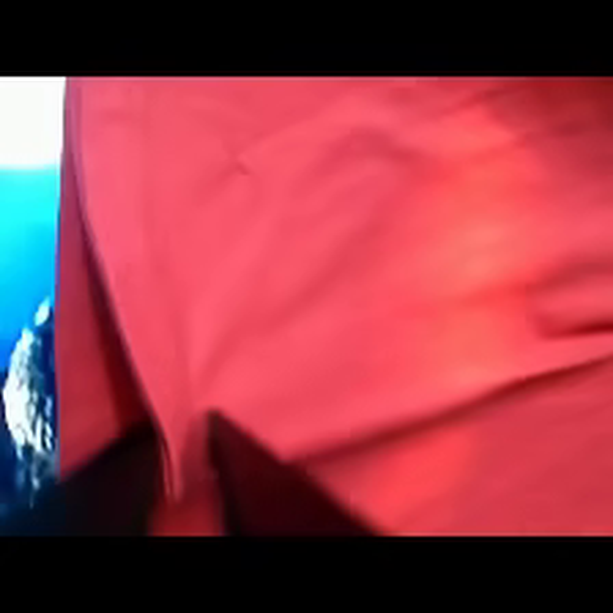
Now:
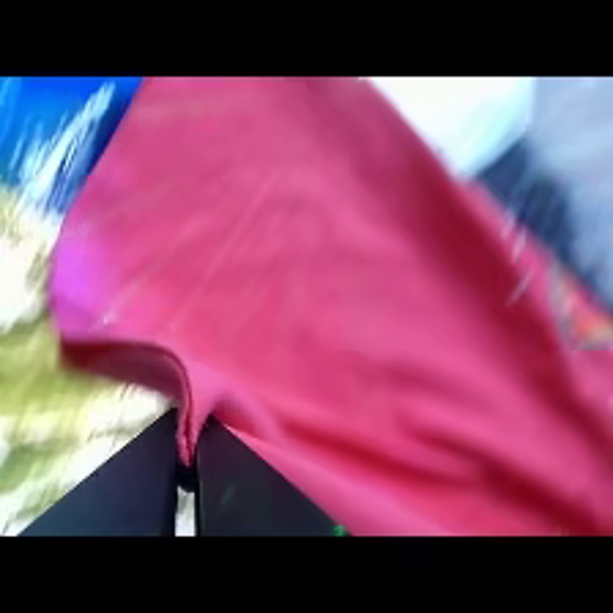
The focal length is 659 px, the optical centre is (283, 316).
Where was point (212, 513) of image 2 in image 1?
on the gripper
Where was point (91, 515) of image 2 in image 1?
on the gripper
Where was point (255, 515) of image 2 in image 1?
on the gripper
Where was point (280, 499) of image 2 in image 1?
on the gripper
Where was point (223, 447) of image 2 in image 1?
on the gripper
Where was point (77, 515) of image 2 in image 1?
on the gripper
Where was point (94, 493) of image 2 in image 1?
on the gripper
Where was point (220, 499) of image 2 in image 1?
on the gripper
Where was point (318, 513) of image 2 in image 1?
on the gripper
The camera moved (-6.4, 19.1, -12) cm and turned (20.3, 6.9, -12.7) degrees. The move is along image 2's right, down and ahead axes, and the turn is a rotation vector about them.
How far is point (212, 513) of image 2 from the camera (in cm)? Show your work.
Match in image 1: it moves with the camera, so can't triangulate
Depth ≈ 11.4 cm
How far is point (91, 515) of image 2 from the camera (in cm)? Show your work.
Match in image 1: it moves with the camera, so can't triangulate
Depth ≈ 10.4 cm
